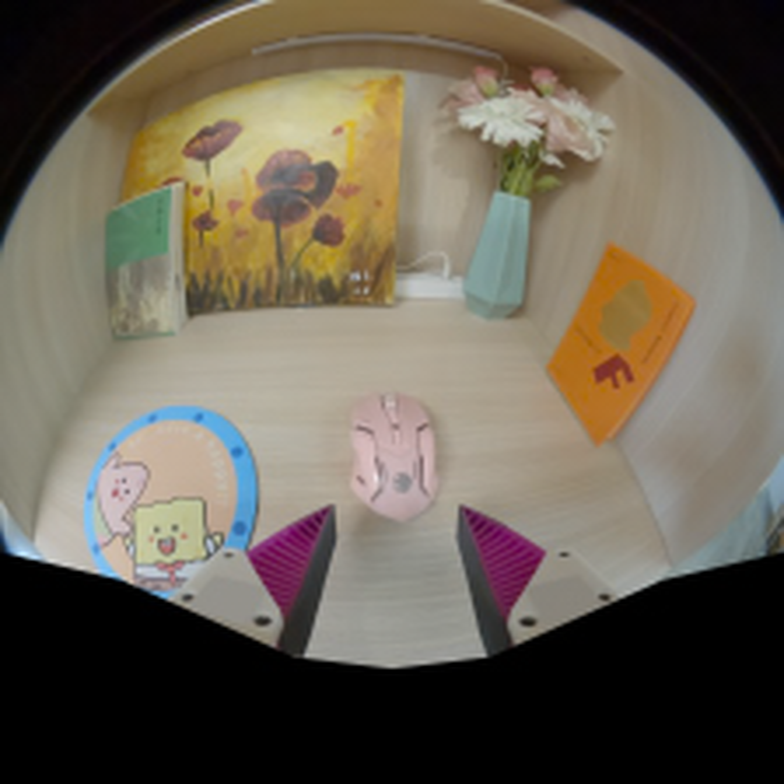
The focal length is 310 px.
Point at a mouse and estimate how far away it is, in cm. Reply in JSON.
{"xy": [393, 439], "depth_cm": 22.3}
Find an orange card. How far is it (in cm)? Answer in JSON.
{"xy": [631, 316], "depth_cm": 22.6}
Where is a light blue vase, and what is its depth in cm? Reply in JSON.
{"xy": [495, 288], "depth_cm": 40.3}
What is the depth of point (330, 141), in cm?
30.5
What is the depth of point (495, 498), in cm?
23.3
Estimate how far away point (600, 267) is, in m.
0.261
